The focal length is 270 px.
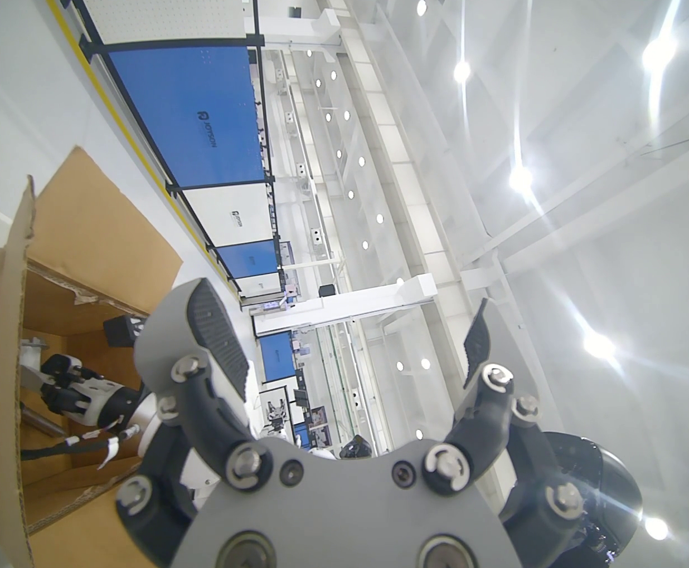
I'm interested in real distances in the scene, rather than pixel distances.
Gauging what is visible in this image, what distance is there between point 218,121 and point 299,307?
4.29m

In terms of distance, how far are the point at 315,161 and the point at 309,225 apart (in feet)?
7.10

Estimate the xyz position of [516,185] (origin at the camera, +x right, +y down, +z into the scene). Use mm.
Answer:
(2688, -1552, 4069)

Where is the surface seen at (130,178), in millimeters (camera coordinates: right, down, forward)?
(-1683, -829, 2028)

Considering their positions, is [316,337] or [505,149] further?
[316,337]

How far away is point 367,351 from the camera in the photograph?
24.622ft

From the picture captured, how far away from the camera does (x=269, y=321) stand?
6.01 m

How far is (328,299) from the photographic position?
19.762 ft

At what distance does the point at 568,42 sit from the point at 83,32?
496.8 cm

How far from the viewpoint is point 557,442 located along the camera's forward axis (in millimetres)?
445

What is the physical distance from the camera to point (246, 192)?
9.913 ft

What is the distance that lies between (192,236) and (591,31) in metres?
5.51

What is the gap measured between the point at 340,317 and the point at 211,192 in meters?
3.77

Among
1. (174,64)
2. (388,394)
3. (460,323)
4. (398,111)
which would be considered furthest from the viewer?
(388,394)

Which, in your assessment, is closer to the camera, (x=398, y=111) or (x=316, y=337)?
(x=398, y=111)

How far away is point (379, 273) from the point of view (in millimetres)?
7359

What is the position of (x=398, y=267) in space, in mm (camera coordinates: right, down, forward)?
(1324, -416, 6528)

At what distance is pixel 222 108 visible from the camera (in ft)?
6.93

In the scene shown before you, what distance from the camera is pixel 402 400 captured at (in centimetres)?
706.1

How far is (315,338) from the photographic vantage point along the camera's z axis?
7684 mm

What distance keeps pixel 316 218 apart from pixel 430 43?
15.297 ft

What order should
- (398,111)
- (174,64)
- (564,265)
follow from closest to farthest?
(174,64)
(564,265)
(398,111)
